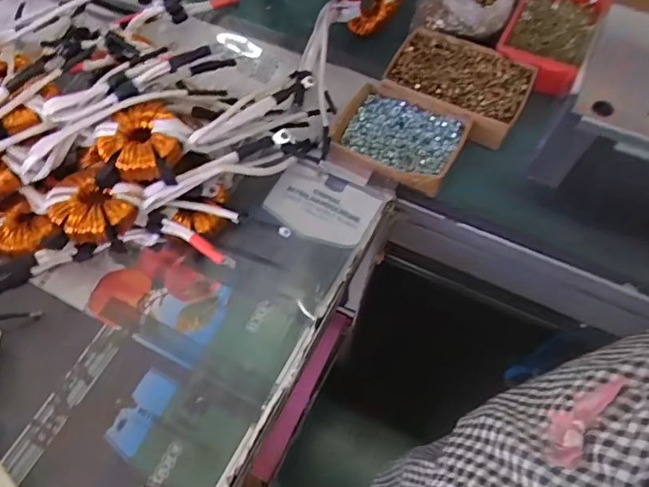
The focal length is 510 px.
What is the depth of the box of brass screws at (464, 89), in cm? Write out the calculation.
Endpoints: (397, 51), (520, 113)
Physical size ≈ 22.4 cm
Size in pixels = √((520 − 397)² + (113 − 51)²) = 138 px
Distance from the camera = focal length × physical size / size in pixels = 510 × 22.4 / 138 = 82.8 cm
